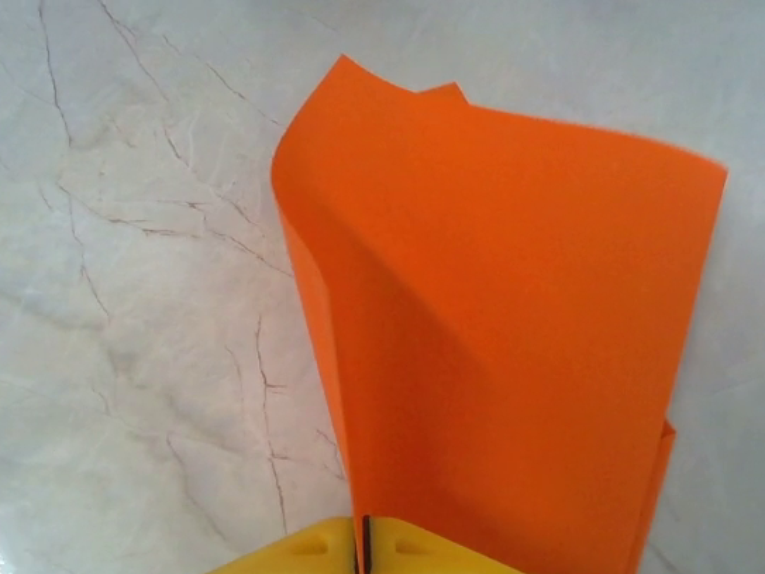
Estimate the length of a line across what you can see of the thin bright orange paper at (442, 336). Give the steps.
Actual span ≈ 7.8 cm
Edges: (303, 300), (668, 396)
Apparent span = √((668 − 303)² + (396 − 300)²) = 377 px
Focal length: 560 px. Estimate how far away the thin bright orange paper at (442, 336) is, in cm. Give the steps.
Depth = focal length × actual span / apparent span = 560 × 7.8 / 377 = 11.6 cm
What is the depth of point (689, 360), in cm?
11.7
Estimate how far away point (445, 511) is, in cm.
10.2
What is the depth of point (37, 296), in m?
0.123
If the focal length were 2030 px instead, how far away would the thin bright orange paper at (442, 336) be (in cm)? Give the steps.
Depth = focal length × actual span / apparent span = 2030 × 7.8 / 377 = 42.0 cm
